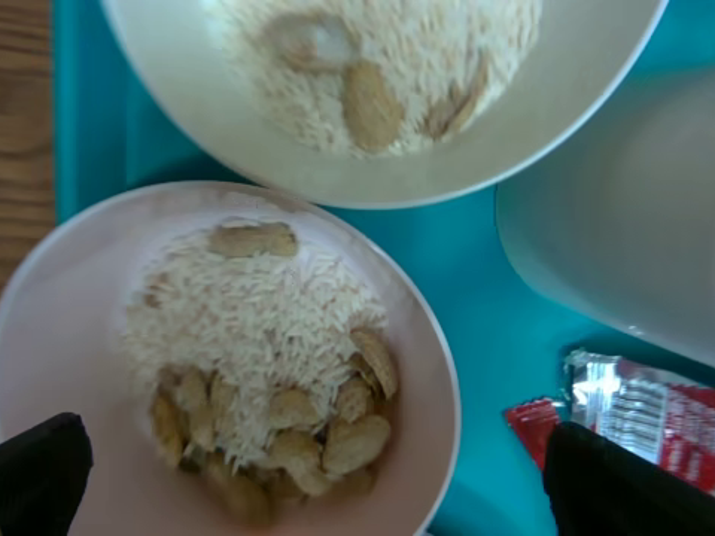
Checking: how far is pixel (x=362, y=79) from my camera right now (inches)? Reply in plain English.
Pixel (x=362, y=79) lies at roughly 5.1 in from the camera.
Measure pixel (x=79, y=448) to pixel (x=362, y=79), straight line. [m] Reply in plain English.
The real-world distance between pixel (x=79, y=448) and pixel (x=362, y=79) is approximately 0.109 m.
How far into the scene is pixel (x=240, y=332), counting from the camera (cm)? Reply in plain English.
Pixel (x=240, y=332) appears at a camera distance of 14.9 cm.
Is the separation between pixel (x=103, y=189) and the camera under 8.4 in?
Yes.
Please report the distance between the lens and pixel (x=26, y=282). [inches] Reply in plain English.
From the viewpoint of this photo, pixel (x=26, y=282) is 4.3 in away.
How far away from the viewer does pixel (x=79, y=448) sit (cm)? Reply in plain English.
From the lens, pixel (x=79, y=448) is about 8.8 cm away.
